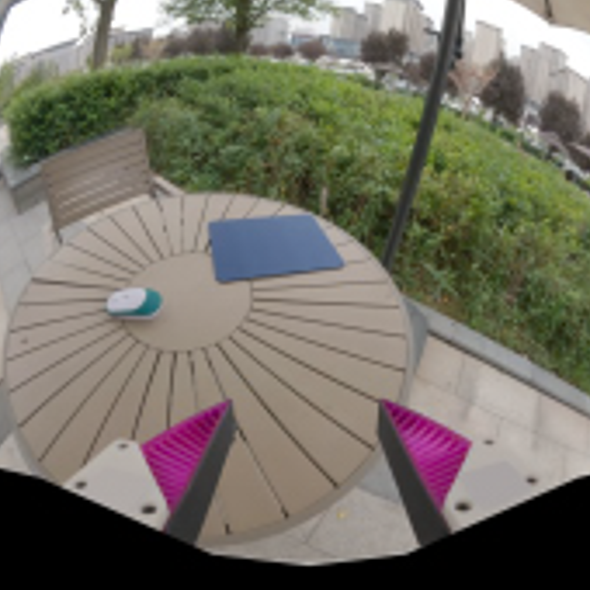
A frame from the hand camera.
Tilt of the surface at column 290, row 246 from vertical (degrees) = 89
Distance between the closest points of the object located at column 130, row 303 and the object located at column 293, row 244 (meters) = 0.113
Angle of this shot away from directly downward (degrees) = 46
